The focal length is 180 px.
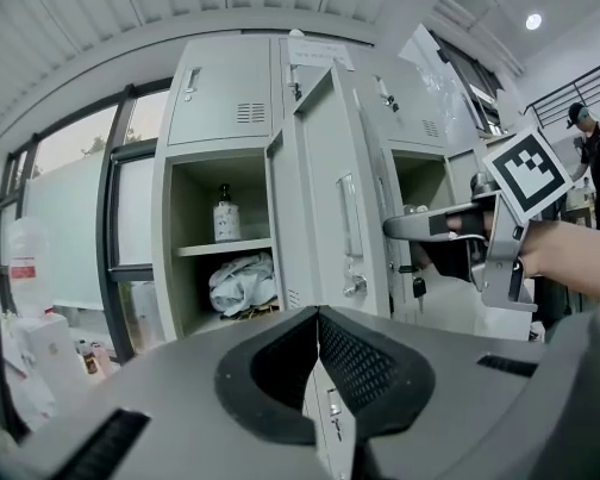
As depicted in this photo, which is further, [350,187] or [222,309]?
[222,309]

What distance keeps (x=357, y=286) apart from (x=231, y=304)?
41.3cm

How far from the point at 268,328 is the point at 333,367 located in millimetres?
45

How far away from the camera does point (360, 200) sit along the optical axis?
16.2 cm

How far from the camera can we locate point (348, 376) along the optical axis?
0.08m

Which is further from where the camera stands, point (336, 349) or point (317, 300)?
point (317, 300)

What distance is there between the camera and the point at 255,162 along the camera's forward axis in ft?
1.43

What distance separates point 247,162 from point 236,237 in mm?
201

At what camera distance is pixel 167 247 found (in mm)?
361

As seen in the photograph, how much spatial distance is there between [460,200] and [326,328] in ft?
2.15

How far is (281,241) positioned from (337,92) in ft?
0.93

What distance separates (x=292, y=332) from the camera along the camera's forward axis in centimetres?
8.6

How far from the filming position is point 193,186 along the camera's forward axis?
19.50 inches

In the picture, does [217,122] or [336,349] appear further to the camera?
[217,122]

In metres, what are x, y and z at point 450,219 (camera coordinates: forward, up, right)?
(0.136, 0.016, 0.142)

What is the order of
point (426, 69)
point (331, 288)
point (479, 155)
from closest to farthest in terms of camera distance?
point (331, 288)
point (479, 155)
point (426, 69)

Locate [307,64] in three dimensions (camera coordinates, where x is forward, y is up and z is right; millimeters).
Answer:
(400, 532, 12)

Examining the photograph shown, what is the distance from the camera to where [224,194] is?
1.634 feet

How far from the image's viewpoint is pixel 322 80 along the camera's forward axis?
18.4cm

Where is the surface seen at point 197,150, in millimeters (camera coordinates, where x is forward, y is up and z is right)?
(359, 200, -243)

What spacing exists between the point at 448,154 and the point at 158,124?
71.97 inches

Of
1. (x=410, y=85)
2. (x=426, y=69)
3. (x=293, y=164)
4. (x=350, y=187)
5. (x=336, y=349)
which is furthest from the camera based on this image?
(x=426, y=69)

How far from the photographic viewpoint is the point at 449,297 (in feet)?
1.46
